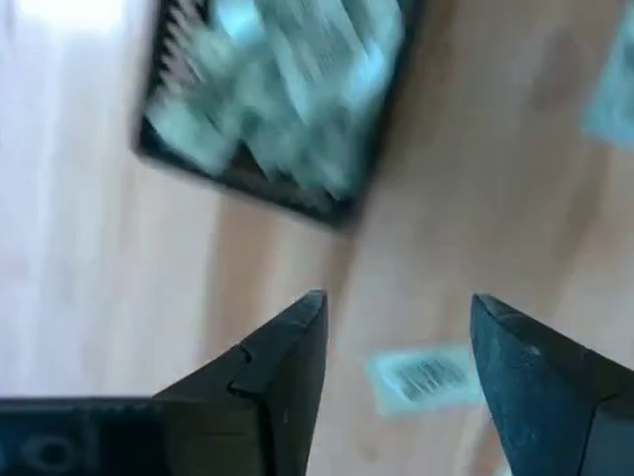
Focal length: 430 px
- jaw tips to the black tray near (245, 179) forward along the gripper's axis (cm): 9.0
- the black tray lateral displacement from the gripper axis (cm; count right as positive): -6.4
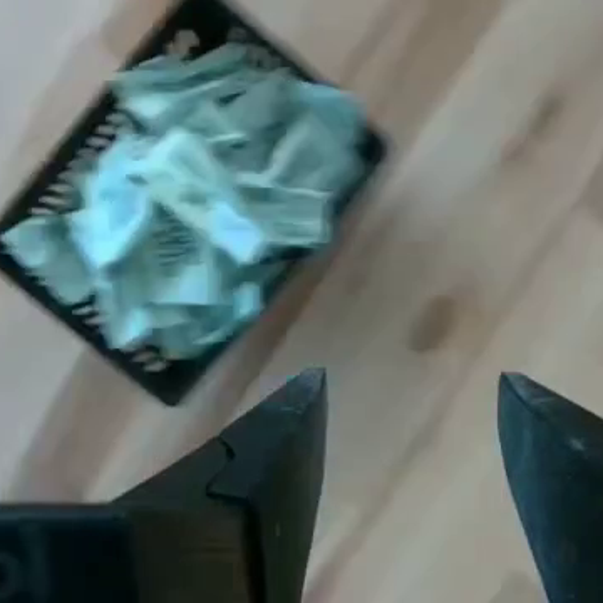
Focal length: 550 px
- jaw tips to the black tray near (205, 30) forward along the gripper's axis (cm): 16.3
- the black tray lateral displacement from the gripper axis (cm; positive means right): -8.2
